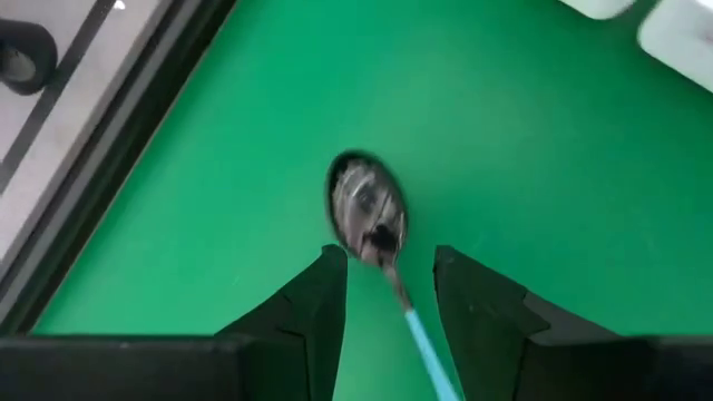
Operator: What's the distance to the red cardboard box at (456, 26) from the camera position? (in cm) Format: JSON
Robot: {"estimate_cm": null}
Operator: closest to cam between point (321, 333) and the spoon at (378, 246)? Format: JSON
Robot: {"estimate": "point (321, 333)"}
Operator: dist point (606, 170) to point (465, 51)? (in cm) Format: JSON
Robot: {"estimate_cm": 7.9}
